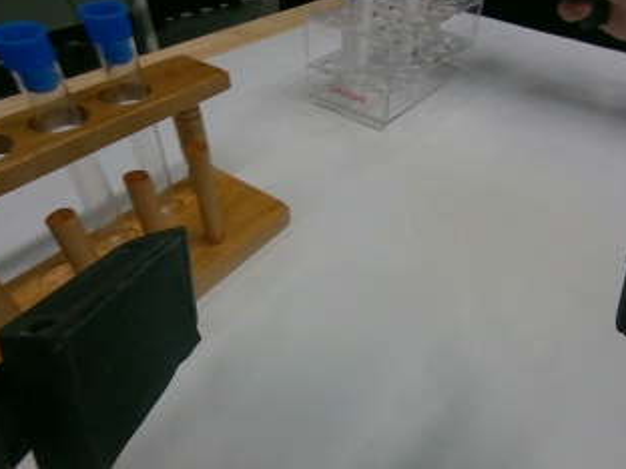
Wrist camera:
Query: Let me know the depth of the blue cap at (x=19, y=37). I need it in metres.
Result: Looks like 0.148 m.
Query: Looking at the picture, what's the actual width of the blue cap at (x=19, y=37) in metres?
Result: The blue cap at (x=19, y=37): about 0.015 m.
